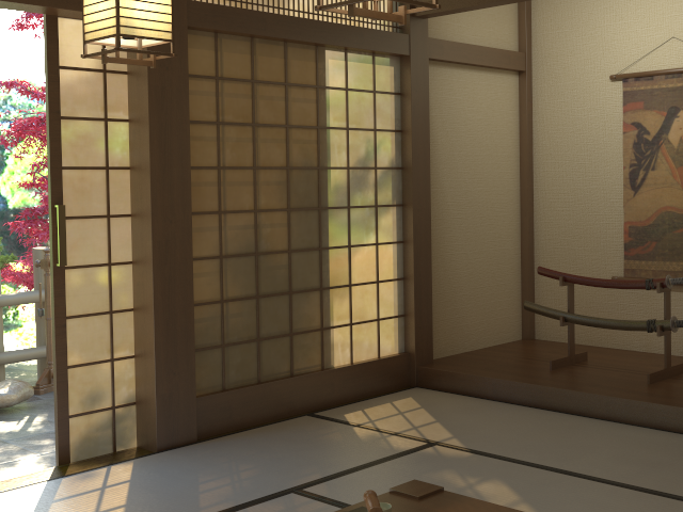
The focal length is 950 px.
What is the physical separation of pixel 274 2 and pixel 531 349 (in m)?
3.16

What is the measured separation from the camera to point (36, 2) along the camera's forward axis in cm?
442

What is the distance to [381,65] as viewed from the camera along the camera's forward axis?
6192 mm

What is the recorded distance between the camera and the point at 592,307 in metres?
7.02

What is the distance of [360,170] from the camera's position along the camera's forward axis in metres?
6.09

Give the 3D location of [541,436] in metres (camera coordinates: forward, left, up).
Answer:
(5.06, -1.07, -0.96)

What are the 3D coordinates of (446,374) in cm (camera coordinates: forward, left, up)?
(624, -69, -78)

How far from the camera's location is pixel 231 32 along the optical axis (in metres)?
5.24

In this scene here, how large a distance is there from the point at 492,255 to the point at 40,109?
6.18 metres

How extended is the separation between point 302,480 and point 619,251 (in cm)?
343

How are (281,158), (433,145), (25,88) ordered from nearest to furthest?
(281,158) < (433,145) < (25,88)

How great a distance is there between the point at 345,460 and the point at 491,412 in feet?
4.11

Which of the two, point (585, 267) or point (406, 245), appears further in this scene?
point (585, 267)

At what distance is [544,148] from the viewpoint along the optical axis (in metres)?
7.22

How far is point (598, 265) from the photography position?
274 inches

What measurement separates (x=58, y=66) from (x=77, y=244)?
893 millimetres

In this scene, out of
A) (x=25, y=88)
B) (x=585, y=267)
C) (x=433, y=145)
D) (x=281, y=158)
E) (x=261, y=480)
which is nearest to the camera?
(x=261, y=480)

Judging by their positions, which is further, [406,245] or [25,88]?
[25,88]

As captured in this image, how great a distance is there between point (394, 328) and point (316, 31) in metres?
2.04

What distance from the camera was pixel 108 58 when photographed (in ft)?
10.4

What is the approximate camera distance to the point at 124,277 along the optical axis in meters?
5.04

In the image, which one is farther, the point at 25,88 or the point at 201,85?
the point at 25,88

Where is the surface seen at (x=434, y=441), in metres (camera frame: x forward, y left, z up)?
(5.03, -0.50, -0.98)
